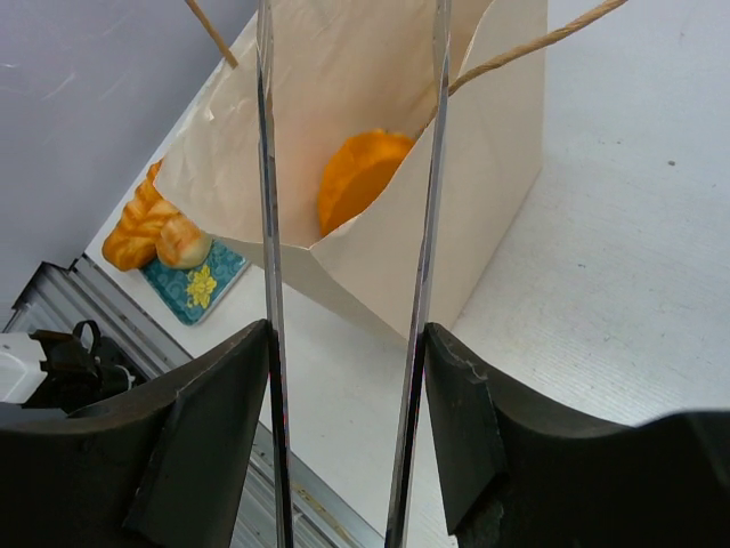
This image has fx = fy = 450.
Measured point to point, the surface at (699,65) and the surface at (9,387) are 32 in apart.
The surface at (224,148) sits 11 in from the camera.
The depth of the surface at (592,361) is 17 in.
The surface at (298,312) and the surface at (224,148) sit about 12 in from each other.
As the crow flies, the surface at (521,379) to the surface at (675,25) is 17 in.
